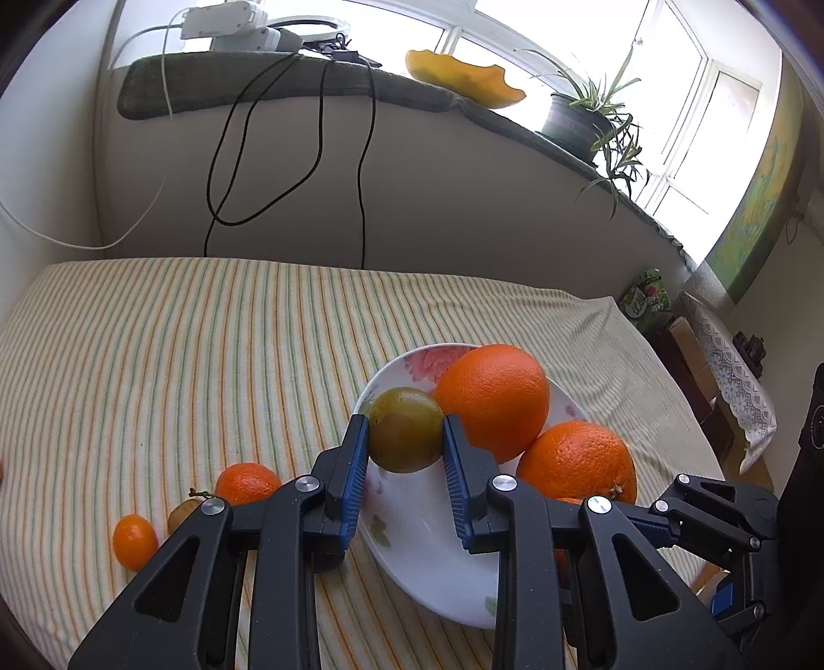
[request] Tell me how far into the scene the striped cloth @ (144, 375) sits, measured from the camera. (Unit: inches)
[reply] around 5.8 in
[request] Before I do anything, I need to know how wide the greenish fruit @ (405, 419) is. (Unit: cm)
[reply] around 2.7 cm
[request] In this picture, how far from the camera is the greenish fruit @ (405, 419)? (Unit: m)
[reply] around 0.111 m
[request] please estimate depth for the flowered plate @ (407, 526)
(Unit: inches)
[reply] around 5.1 in
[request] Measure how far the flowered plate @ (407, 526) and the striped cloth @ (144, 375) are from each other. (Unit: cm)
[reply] around 17.8 cm
